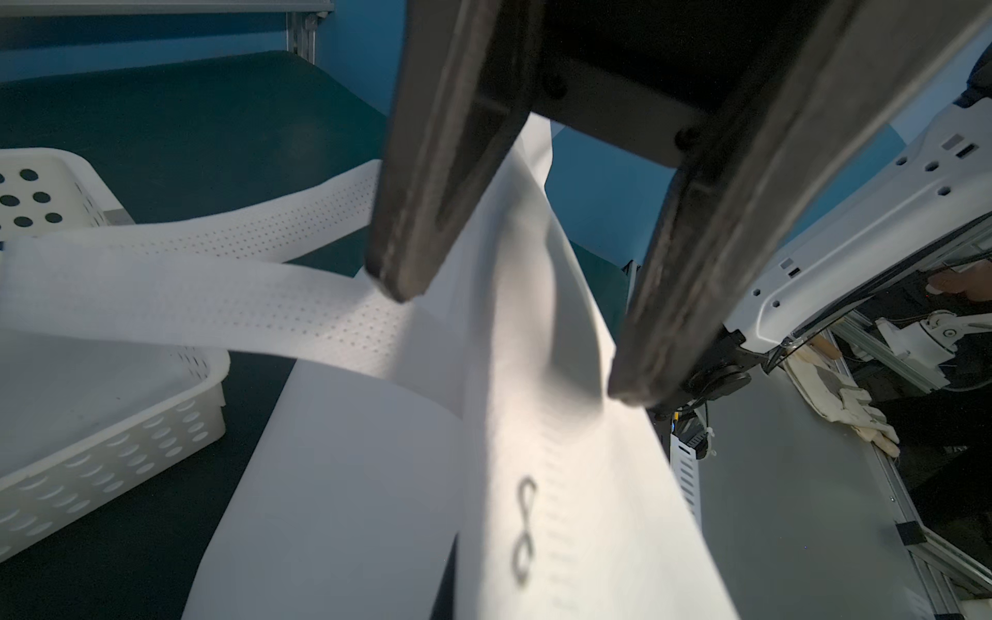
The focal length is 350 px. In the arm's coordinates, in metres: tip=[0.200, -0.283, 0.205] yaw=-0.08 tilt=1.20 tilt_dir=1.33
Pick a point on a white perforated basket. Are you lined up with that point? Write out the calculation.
White perforated basket: pixel (108, 409)
Where the gripper would land if lowered vertically: (380, 594)
Gap right in the picture ~ -0.196 m
Gap up in the picture ~ 0.087 m
Picture right, in the arm's axes = (cos(yaw), sin(yaw)) = (cos(-0.08), sin(-0.08)) = (0.997, -0.080)
Picture up, in the arm's axes = (-sin(yaw), cos(yaw)) = (0.080, 0.997)
Move = gap right * picture right + gap up * picture up = -0.196 * (0.997, -0.080) + 0.087 * (0.080, 0.997) = (-0.188, 0.102) m
Goal = tip + move = (0.200, -0.283) + (-0.188, 0.102) = (0.012, -0.181) m
Length of the move = sqrt((-0.188)**2 + 0.102**2) = 0.214 m
Lined up (within 0.02 m)? 0.214 >= 0.02, so no
